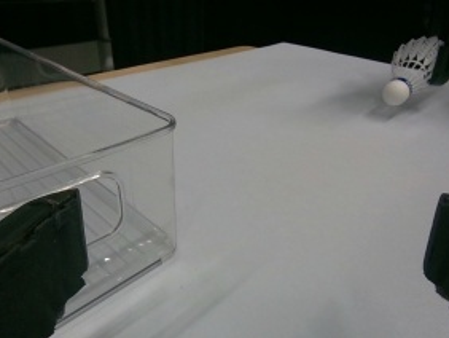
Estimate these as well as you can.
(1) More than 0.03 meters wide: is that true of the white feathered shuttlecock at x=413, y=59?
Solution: yes
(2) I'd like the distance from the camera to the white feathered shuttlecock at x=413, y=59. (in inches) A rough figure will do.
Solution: 15 inches
